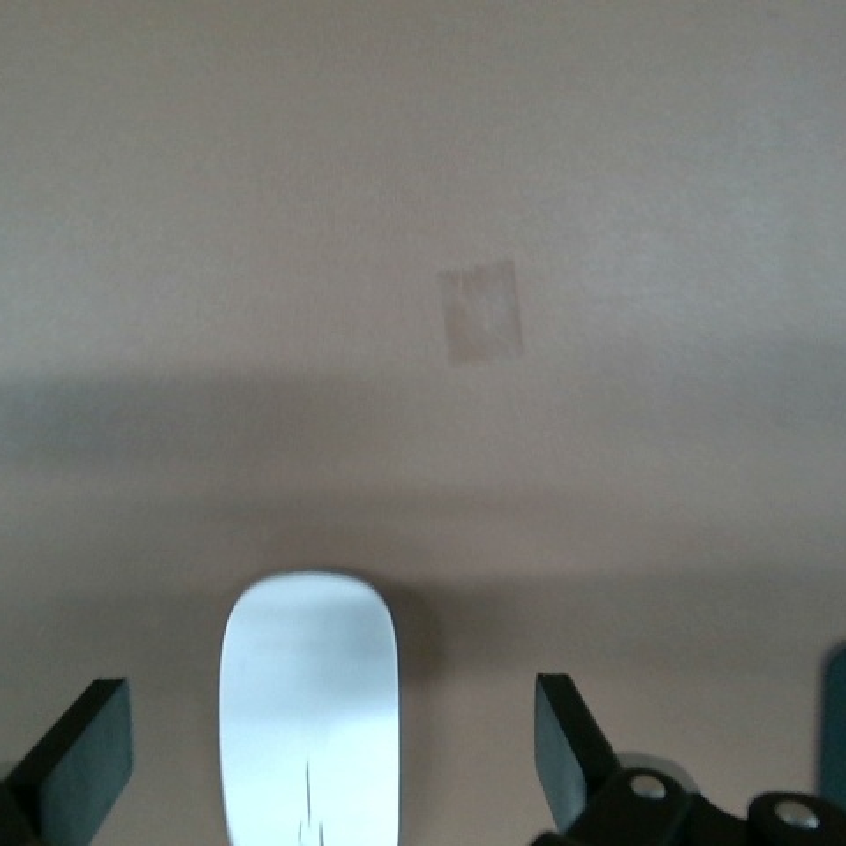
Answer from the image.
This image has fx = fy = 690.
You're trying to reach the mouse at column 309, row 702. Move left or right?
left
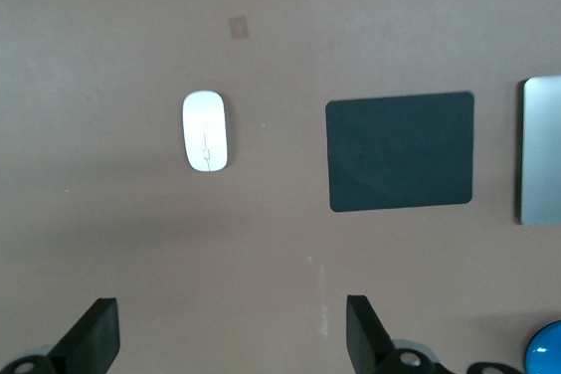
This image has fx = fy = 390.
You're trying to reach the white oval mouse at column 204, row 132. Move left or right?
left
